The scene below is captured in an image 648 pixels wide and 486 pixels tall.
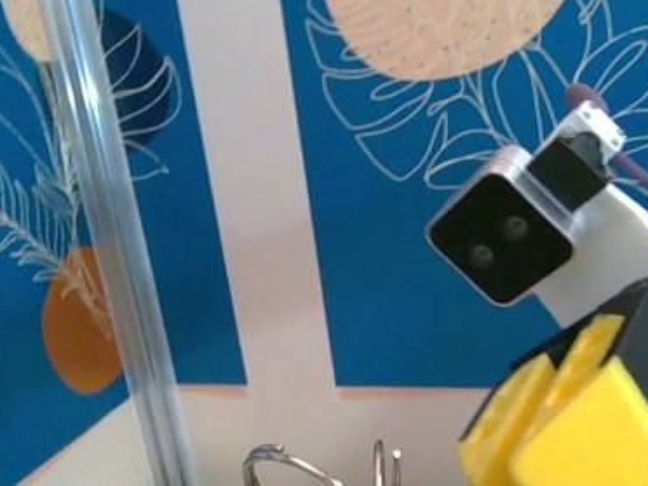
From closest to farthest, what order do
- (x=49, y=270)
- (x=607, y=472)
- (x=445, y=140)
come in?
(x=607, y=472) < (x=445, y=140) < (x=49, y=270)

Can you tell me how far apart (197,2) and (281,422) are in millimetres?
468

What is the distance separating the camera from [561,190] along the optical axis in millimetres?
220

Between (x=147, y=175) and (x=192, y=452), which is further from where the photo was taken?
(x=192, y=452)

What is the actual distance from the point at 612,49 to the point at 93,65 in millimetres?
525

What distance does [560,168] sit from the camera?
0.218m

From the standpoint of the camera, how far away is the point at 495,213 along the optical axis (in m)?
0.227

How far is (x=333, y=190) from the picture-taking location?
711 mm

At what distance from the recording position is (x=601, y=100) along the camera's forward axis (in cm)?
60.3

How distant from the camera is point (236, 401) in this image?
32.24 inches

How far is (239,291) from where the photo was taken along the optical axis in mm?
779

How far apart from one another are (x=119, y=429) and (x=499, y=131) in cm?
53.9

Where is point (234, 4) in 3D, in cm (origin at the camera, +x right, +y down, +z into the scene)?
(-8.8, -23.5, 70.1)

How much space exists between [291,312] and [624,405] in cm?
62.0

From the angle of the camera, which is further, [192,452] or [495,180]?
[192,452]

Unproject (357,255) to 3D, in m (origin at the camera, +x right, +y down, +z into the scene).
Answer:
(0.036, 0.014, 0.719)

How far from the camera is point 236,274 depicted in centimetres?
77.5

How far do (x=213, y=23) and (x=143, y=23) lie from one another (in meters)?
0.081

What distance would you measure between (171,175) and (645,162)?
48.6 centimetres

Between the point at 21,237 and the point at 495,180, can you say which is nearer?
the point at 495,180

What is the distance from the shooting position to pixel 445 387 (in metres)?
0.720

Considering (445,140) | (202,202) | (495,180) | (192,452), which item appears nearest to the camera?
(495,180)

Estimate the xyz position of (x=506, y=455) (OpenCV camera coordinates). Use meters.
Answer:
(0.049, 0.057, 0.179)
